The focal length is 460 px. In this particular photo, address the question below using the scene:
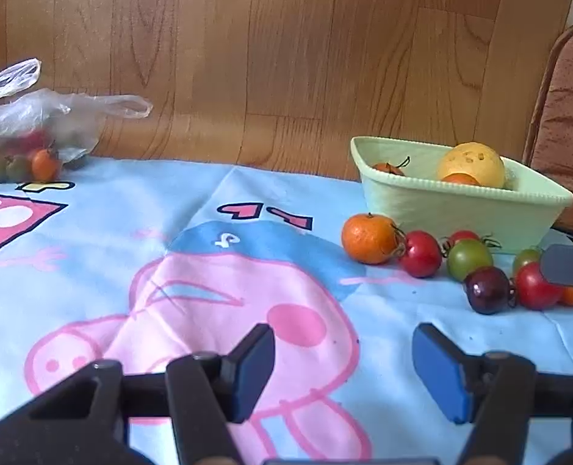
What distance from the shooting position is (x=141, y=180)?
1.355 ft

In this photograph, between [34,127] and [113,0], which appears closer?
[34,127]

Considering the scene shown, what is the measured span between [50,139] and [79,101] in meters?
0.049

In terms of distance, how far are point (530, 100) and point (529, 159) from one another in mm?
72

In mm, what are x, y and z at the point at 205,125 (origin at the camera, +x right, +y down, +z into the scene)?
(-96, -124, 518)

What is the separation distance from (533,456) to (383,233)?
0.549 feet

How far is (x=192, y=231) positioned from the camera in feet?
1.045

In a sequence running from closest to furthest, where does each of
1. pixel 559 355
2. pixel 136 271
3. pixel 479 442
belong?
pixel 479 442 < pixel 559 355 < pixel 136 271

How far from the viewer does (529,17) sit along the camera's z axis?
0.412 metres

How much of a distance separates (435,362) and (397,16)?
1.383 ft

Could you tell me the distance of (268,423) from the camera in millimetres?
168

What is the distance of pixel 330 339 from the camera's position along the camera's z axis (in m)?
0.218

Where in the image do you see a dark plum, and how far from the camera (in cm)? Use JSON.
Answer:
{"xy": [487, 290], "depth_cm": 23.6}

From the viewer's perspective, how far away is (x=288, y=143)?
1.679 feet

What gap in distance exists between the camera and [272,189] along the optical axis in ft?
1.373

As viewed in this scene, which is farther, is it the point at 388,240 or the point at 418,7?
the point at 418,7

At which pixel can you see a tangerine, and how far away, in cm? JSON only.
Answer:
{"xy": [370, 238], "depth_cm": 28.1}

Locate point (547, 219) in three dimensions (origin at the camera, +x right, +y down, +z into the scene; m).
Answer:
(0.194, -0.010, 0.301)

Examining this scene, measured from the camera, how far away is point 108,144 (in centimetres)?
49.2

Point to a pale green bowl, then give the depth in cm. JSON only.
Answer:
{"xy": [462, 205], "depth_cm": 29.5}
